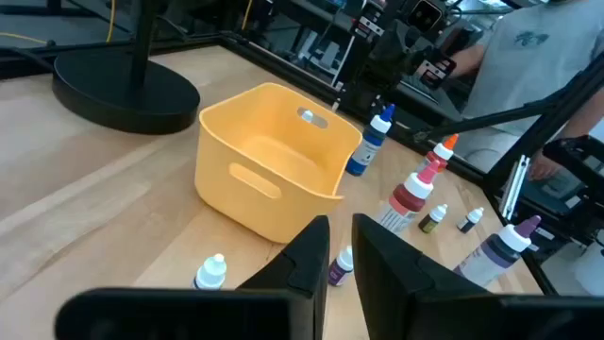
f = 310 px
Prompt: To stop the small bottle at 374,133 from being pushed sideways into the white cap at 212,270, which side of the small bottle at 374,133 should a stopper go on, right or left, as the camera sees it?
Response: left

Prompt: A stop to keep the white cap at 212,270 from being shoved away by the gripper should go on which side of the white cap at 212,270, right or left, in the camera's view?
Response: left

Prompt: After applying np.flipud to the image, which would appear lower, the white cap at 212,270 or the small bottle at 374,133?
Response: the small bottle

